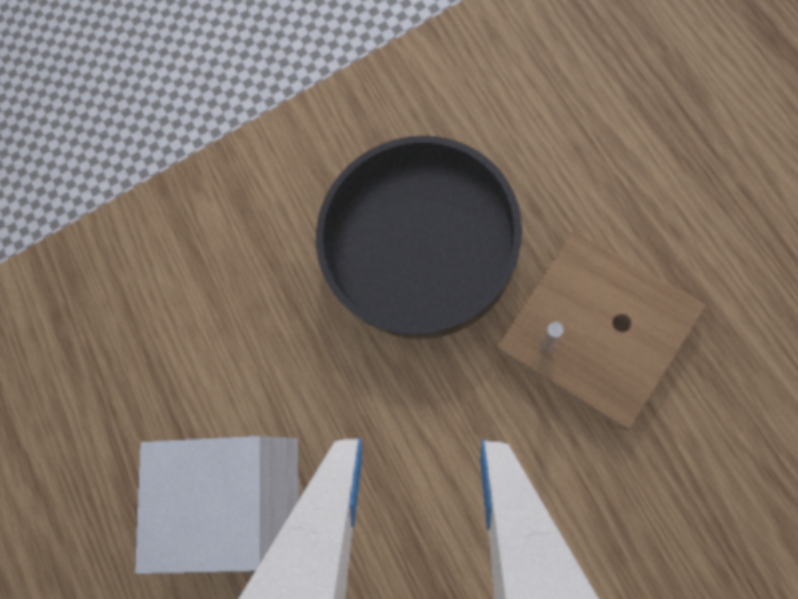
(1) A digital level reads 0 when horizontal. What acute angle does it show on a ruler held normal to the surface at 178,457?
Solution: ~90 deg
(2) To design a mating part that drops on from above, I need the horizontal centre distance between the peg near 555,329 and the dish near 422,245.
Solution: ~3.1 inches
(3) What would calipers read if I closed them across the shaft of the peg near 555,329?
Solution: ~0.2 inches
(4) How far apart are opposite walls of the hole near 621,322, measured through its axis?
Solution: ~0.3 inches
